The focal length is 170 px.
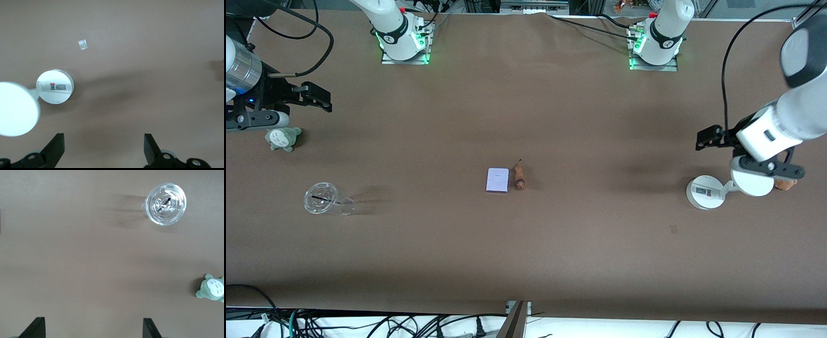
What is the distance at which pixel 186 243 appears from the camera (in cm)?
58.3

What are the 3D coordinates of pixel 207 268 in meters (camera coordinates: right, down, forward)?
(0.346, 0.054, 0.609)

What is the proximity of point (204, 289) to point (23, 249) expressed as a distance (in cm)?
64.4

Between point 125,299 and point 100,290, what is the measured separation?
101 millimetres

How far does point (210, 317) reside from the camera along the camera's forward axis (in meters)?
0.661

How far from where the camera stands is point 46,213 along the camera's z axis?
0.536 metres

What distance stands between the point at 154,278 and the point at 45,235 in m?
0.409

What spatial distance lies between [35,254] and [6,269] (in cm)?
12.3

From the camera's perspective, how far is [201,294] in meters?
0.607

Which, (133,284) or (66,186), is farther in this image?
(133,284)

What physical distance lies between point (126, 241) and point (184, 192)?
0.240m

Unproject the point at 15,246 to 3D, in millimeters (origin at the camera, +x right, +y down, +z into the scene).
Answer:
(-329, -25, 556)

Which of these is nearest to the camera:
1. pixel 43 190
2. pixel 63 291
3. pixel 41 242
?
pixel 43 190

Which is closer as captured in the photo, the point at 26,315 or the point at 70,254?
the point at 70,254

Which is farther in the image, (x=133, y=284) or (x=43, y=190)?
(x=133, y=284)

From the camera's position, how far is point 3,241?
0.550 metres

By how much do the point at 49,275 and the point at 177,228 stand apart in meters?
0.473

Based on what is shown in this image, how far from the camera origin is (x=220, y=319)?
0.664 metres

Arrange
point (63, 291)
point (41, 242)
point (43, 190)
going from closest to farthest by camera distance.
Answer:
point (43, 190)
point (41, 242)
point (63, 291)

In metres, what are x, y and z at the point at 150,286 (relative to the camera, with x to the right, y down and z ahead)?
(0.141, 0.123, 0.616)

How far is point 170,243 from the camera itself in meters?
0.580

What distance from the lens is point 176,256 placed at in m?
0.592

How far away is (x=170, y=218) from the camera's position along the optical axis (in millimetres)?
418
